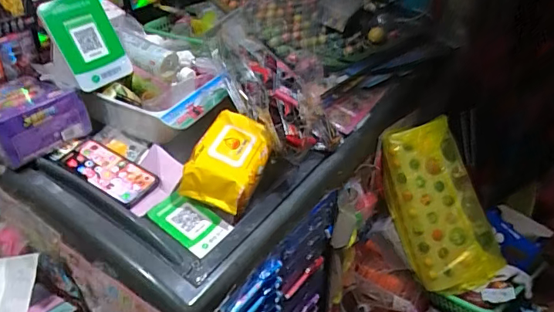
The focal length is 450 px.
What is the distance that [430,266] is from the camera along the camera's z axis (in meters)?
1.07

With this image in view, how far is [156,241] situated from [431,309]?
81.8 centimetres

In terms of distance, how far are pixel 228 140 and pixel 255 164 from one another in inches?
2.52

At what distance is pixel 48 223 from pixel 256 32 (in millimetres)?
564

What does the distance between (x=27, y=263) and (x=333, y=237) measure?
0.56 meters

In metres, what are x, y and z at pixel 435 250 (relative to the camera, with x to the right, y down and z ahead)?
(0.380, 0.226, 1.068)

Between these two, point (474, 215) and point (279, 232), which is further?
point (474, 215)

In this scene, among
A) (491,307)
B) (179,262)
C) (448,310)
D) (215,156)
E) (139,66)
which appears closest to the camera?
(179,262)

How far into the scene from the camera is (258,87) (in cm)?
86.0

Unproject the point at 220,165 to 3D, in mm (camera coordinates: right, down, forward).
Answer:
(-89, 15, 703)

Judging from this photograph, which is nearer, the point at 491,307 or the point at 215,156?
the point at 215,156

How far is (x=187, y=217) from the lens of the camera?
0.71 metres

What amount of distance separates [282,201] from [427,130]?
49.5 centimetres

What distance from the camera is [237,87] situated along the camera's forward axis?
84.6cm

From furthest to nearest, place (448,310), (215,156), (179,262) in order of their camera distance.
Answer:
(448,310), (215,156), (179,262)

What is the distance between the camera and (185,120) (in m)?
0.77

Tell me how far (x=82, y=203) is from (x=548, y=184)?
4.365ft

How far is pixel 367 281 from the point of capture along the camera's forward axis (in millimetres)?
1144

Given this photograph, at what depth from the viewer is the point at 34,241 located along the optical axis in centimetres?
74.1

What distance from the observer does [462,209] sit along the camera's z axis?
1.10m

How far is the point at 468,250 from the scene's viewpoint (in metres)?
1.08

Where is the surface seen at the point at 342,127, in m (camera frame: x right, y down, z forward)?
(0.143, -0.063, 0.978)

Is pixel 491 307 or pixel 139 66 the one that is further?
pixel 491 307
